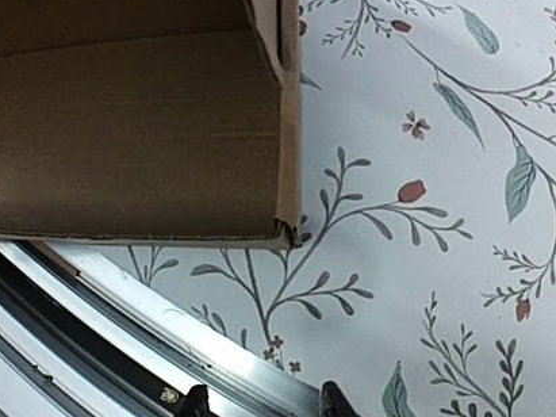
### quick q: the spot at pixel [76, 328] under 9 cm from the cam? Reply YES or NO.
NO

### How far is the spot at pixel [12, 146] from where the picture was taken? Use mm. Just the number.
176

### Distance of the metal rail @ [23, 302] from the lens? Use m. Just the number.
0.167

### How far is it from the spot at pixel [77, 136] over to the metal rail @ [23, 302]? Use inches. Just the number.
2.9

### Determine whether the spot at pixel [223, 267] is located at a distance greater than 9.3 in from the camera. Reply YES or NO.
NO

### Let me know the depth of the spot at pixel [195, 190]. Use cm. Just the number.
16.6

